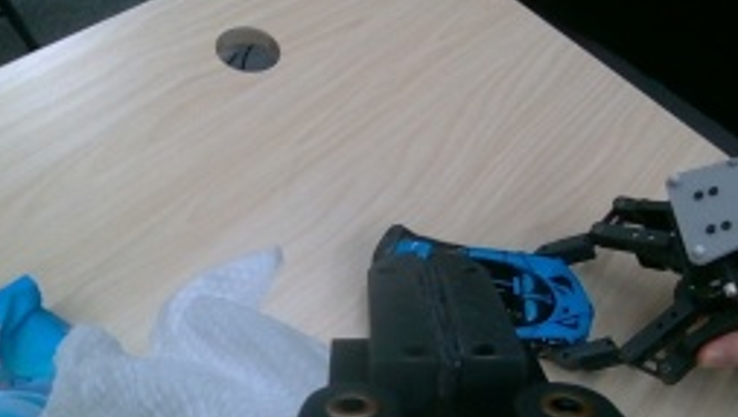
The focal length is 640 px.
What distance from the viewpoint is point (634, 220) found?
41.2cm

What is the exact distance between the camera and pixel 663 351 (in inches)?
14.22

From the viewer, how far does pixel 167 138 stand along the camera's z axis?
43.6 cm

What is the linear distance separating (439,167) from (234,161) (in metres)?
0.149

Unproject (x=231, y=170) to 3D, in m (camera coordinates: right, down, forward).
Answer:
(-0.093, -0.025, 0.432)

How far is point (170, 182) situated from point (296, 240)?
0.091 m

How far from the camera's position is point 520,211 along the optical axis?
46.8 centimetres

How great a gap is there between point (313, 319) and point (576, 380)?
0.564 feet

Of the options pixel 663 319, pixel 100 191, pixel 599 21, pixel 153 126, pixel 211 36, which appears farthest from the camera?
pixel 599 21

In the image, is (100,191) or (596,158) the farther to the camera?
(596,158)

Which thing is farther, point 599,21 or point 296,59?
point 599,21

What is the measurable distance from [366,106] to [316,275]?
0.155 meters

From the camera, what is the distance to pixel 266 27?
20.40 inches

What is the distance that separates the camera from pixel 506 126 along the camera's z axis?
51.4 cm

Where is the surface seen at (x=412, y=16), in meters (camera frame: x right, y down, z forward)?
(0.038, -0.166, 0.566)

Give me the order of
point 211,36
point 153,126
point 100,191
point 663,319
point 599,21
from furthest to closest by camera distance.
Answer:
point 599,21, point 211,36, point 153,126, point 100,191, point 663,319

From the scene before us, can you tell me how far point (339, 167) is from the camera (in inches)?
17.89

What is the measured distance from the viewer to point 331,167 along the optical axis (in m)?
0.453

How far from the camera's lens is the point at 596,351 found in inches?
14.64

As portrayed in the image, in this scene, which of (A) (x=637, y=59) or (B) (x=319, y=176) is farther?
(A) (x=637, y=59)

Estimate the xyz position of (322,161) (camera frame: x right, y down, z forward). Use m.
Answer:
(-0.033, -0.032, 0.453)

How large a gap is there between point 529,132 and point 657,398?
0.735 ft

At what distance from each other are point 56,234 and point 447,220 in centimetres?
25.3
